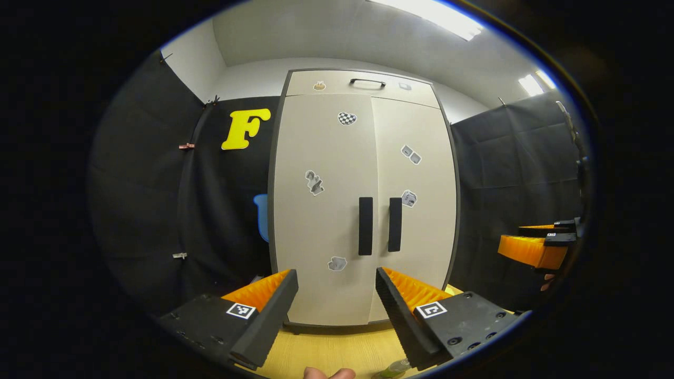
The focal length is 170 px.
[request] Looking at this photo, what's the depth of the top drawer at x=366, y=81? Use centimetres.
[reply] 46.3 centimetres
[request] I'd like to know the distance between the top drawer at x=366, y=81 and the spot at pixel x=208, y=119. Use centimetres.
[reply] 111.8 centimetres
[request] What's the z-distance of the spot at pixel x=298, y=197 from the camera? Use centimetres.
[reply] 39.4 centimetres
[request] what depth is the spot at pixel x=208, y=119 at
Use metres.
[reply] 0.852 metres
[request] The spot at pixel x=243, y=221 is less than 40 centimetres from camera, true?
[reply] no
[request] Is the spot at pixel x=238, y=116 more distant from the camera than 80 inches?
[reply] no
